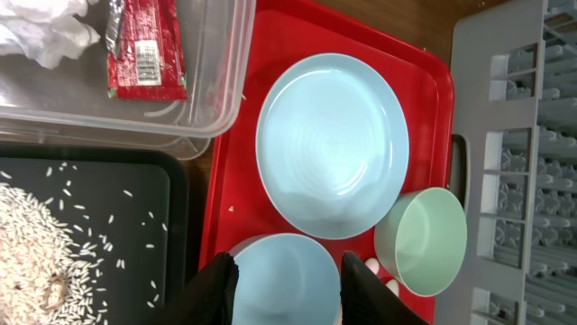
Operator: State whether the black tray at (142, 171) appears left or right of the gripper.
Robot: left
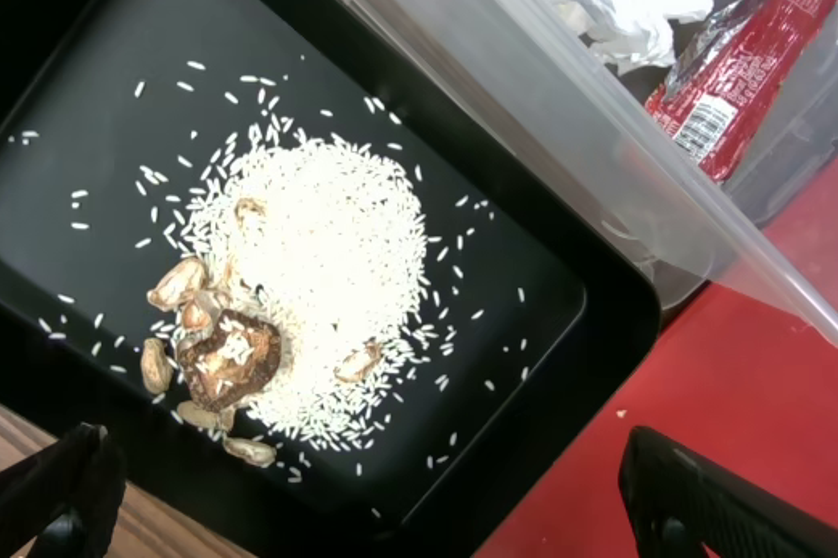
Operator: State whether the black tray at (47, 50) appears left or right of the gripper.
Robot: left
